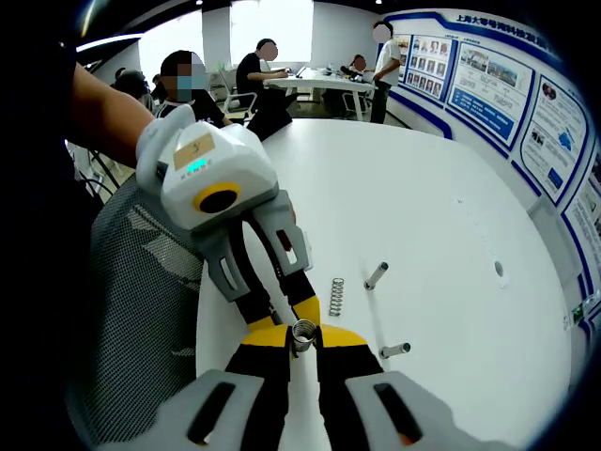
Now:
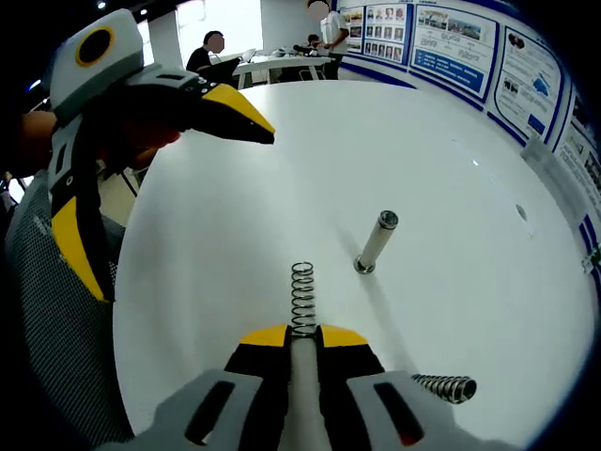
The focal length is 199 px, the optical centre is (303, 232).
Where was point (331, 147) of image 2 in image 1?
[364, 204]
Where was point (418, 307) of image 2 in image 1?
[393, 313]
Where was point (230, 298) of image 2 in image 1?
hidden
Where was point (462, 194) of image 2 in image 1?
[446, 250]
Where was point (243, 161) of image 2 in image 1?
[304, 203]
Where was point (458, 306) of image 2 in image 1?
[419, 319]
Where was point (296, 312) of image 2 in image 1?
[331, 302]
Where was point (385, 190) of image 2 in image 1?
[391, 242]
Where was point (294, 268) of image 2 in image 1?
[334, 280]
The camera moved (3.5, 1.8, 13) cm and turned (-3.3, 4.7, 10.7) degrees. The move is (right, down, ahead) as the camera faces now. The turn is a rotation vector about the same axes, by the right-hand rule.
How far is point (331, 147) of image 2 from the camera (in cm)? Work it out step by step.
Match in image 1: (364, 204)
Lens distortion: too large to triangulate
Estimated depth ≈ 24.4 cm
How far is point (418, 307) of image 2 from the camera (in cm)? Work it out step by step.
Match in image 1: (393, 313)
Lens distortion: too large to triangulate
Estimated depth ≈ 12.4 cm
